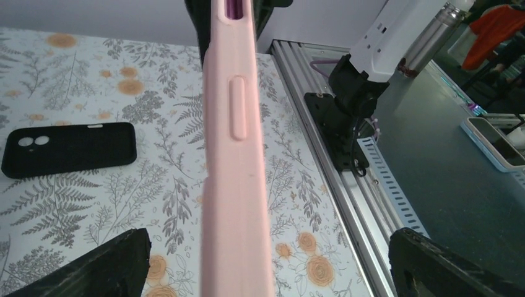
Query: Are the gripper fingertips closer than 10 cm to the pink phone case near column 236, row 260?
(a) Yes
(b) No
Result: a
